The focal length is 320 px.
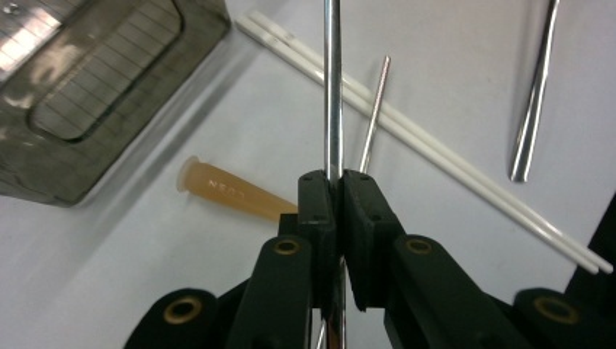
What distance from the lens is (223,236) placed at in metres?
0.171

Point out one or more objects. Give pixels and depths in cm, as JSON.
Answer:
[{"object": "metal chopstick", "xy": [331, 87], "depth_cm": 9.4}]

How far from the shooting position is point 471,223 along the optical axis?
0.561 feet

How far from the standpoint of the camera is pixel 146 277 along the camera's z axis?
0.544 ft

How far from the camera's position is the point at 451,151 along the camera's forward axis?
18.1 cm

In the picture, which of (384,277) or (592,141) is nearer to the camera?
(384,277)

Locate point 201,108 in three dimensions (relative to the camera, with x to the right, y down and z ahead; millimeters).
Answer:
(-65, -40, 191)

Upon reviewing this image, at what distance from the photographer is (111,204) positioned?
0.176 m

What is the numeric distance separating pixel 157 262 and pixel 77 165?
6.3cm

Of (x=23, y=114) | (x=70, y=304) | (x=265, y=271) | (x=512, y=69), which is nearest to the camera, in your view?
(x=265, y=271)

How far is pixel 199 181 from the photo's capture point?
0.163m

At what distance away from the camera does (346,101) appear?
0.190 m

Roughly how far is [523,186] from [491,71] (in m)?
0.073

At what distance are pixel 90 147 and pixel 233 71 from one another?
90 mm

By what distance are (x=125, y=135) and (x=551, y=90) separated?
251mm

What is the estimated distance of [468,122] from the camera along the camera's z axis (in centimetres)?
18.5

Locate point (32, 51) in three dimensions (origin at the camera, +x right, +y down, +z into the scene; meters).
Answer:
(-0.099, -0.045, 0.113)
